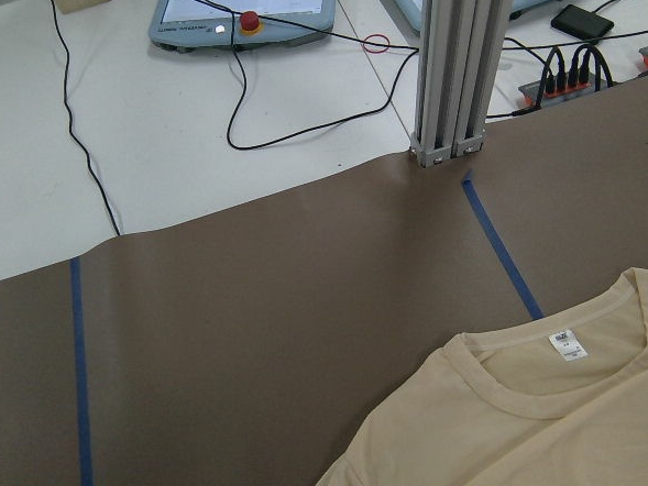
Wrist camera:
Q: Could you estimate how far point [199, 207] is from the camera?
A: 0.661 meters
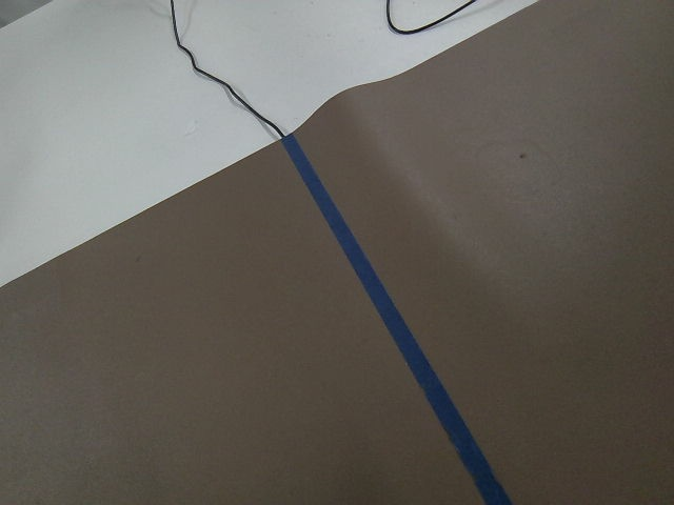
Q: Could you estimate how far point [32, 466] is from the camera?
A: 0.282 meters
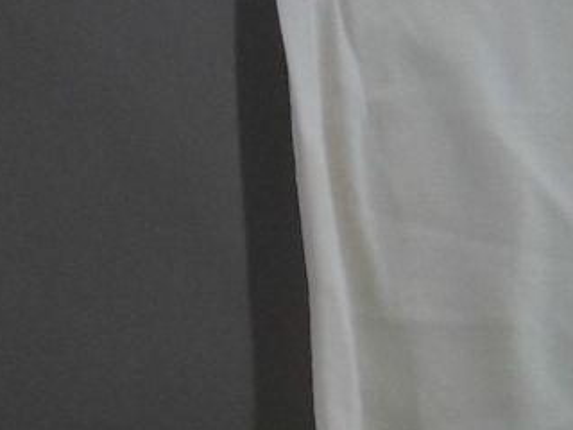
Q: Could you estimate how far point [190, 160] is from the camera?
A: 0.183 meters
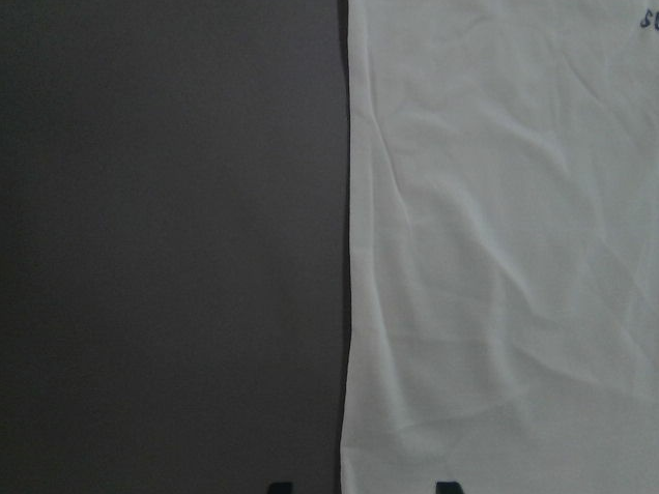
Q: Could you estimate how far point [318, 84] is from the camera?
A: 0.207 meters
